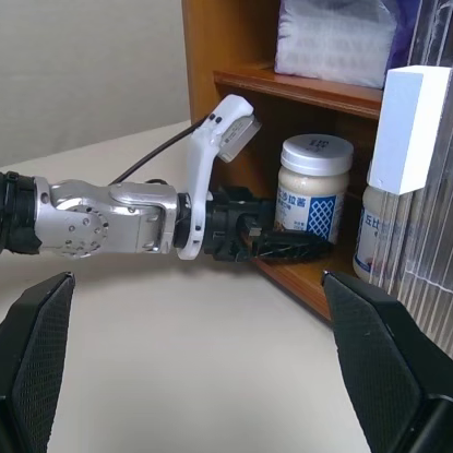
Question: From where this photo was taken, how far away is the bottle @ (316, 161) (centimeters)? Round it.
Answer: approx. 32 cm

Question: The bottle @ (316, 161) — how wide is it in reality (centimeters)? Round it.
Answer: approx. 5 cm

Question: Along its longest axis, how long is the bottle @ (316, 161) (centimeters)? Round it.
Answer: approx. 8 cm

